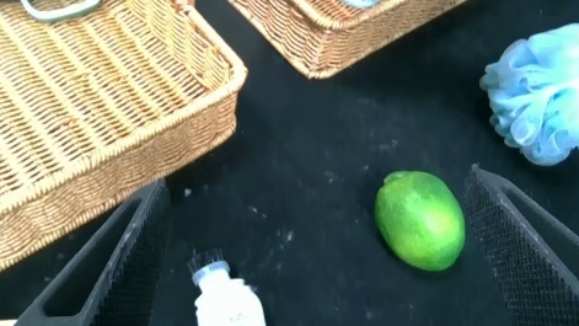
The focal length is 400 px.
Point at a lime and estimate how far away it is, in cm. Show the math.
Location: (419, 218)
Endpoints: (419, 172), (419, 267)
Size in the image = 267 - 172 = 95 px
Physical size ~ 7.3 cm
Depth = focal length * physical size / size in the image = 400 * 7.3 / 95 = 30.7 cm
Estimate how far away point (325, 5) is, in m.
0.472
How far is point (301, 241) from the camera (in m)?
0.324
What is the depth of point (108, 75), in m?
0.353
